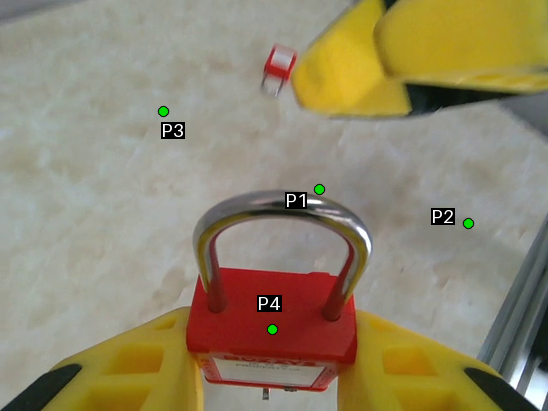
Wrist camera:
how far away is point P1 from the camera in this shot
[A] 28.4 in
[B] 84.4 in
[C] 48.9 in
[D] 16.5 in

D

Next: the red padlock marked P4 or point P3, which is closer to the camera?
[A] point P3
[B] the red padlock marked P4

B

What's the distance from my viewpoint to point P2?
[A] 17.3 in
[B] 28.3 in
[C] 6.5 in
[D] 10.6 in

A

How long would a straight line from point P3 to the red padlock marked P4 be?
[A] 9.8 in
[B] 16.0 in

B

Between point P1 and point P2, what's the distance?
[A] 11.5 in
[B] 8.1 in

B

